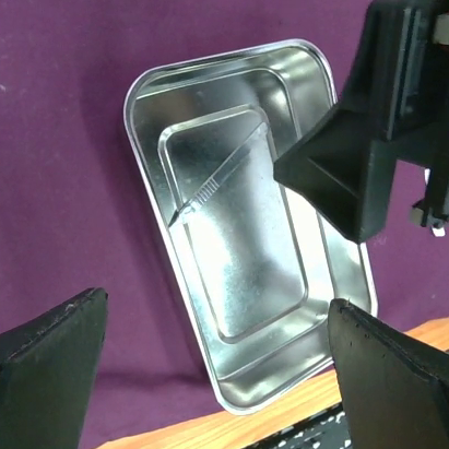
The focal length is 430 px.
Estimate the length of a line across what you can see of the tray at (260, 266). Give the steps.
True size ≈ 23.7 cm
Edges: (216, 55), (298, 383)
Size in pixels = √((298 − 216)² + (383 − 55)²) = 338 px
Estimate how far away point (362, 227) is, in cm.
19.3
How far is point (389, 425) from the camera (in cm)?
9.4
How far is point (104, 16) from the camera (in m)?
0.270
